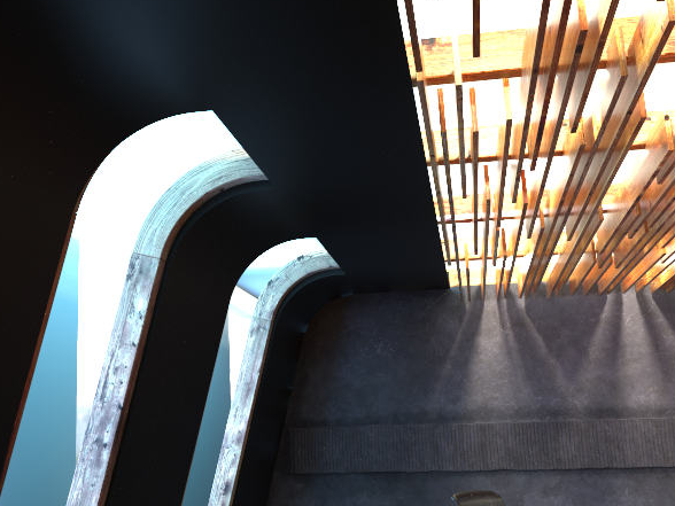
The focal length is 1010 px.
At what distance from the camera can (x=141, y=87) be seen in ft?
13.1

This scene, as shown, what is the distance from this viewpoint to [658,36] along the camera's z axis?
11.7 ft

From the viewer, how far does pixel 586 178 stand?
587cm

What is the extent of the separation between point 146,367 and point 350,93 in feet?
7.68

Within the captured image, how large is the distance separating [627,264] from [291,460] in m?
3.98

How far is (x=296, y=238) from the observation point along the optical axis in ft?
23.9

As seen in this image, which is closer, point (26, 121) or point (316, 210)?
point (26, 121)

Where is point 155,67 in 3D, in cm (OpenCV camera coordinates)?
(-70, -72, 382)

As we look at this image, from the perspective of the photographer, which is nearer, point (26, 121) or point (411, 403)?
point (26, 121)

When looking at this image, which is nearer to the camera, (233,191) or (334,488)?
(233,191)

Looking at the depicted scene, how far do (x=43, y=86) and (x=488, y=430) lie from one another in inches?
291

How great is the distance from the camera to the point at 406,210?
6557 mm

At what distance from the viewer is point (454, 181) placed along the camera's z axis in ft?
26.4

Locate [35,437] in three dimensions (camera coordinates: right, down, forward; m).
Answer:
(-2.01, 1.23, 6.66)

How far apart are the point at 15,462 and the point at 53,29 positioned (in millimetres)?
3844

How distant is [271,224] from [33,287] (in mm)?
2725

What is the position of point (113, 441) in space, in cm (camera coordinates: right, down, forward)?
(-124, 104, 557)

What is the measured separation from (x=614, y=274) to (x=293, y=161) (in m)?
4.64

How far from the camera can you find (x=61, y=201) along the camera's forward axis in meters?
4.23

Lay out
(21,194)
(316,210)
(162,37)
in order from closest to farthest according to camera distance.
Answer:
(162,37) < (21,194) < (316,210)

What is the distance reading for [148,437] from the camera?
6089 millimetres

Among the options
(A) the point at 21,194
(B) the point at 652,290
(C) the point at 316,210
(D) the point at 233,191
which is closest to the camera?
(A) the point at 21,194

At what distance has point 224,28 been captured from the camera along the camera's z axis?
3.49 meters
